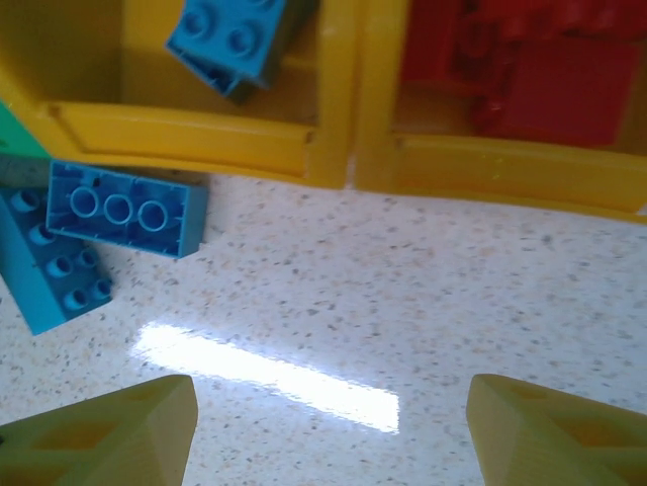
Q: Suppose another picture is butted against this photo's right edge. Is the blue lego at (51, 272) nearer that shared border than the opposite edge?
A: no
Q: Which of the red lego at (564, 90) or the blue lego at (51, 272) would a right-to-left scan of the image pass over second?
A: the blue lego
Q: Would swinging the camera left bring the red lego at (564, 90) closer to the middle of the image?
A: no
